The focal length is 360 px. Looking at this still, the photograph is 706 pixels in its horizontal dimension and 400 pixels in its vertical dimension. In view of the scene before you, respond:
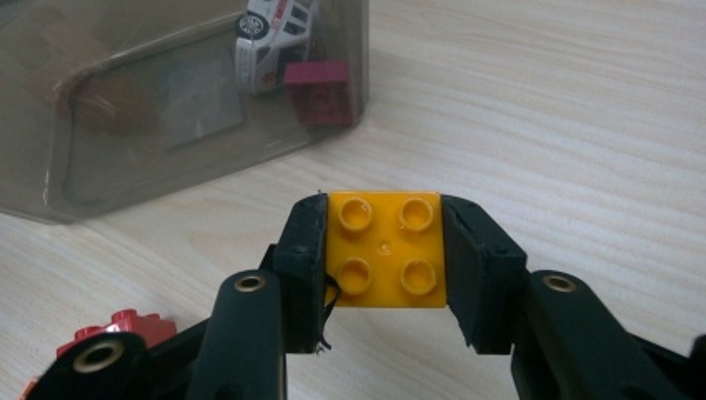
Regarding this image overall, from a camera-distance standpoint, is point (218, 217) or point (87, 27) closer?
point (218, 217)

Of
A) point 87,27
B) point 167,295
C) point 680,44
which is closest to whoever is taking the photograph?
point 167,295

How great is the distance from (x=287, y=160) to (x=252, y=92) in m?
0.044

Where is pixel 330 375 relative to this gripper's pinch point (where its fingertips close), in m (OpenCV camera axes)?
(-0.018, 0.069, 0.042)

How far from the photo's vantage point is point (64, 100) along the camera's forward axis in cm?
24.2

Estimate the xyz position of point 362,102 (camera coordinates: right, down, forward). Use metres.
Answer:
(0.005, -0.051, 0.190)

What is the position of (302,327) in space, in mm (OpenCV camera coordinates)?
(-11, 27, 76)

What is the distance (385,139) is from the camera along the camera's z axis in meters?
0.198

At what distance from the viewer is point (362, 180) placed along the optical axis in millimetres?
190

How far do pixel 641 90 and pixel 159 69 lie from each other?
0.948 ft

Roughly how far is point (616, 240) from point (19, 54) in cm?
40.3

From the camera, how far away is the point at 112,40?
261 mm

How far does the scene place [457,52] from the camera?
8.53 inches

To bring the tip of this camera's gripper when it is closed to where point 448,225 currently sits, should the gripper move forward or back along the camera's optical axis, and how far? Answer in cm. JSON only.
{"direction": "back", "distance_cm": 2.0}

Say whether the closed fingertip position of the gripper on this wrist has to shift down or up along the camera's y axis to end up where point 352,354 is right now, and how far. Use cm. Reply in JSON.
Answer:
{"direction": "down", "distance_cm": 6.0}

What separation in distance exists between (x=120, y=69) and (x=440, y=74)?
0.214 m

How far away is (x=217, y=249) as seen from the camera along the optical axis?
184 millimetres

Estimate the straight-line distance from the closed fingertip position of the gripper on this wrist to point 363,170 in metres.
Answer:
0.083

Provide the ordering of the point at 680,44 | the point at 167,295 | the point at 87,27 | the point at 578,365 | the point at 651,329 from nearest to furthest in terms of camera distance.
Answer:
the point at 578,365 < the point at 651,329 < the point at 167,295 < the point at 680,44 < the point at 87,27

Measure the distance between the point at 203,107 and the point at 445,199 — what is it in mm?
179

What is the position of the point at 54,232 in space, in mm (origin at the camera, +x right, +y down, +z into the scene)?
(-168, 18, 203)

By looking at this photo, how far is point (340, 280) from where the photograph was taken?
0.094 meters

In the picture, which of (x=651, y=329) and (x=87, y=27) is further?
(x=87, y=27)

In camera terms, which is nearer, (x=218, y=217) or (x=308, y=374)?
(x=308, y=374)

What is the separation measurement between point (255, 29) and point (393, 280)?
0.498ft

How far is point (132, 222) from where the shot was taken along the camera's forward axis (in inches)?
7.77

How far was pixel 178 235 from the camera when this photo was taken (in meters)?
0.191
